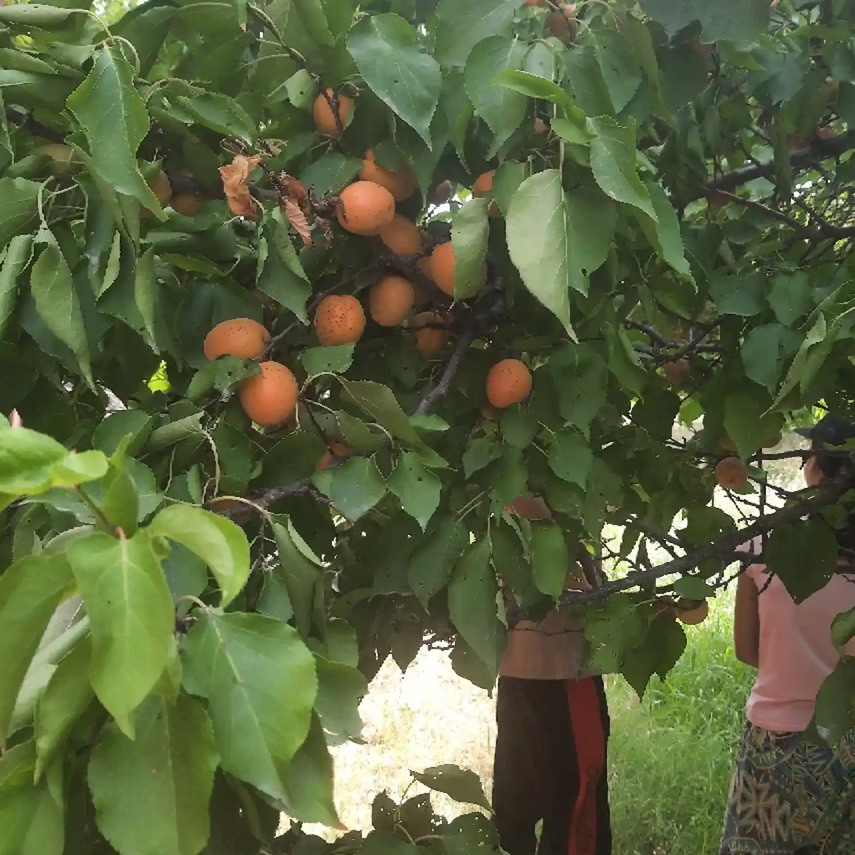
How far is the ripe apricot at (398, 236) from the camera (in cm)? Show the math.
Edges: (388, 224), (419, 253)
Actual size: about 4.7 cm
Size in the image = sqrt((419 - 388)^2 + (253 - 224)^2) = 42 px
Focal length: about 930 px
Distance = focal length * actual size / size in the image = 930 * 4.7 / 42 = 104.1 cm
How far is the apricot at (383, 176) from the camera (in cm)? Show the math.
Edges: (363, 161), (414, 190)
Actual size: about 6.2 cm
Size in the image = sqrt((414 - 363)^2 + (190 - 161)^2) = 59 px
Distance = focal length * actual size / size in the image = 930 * 6.2 / 59 = 97.7 cm
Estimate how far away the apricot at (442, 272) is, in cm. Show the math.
Edges: (449, 241), (447, 295)
Actual size: about 5.7 cm
Size in the image = sqrt((449 - 447)^2 + (295 - 241)^2) = 54 px
Distance = focal length * actual size / size in the image = 930 * 5.7 / 54 = 98.2 cm
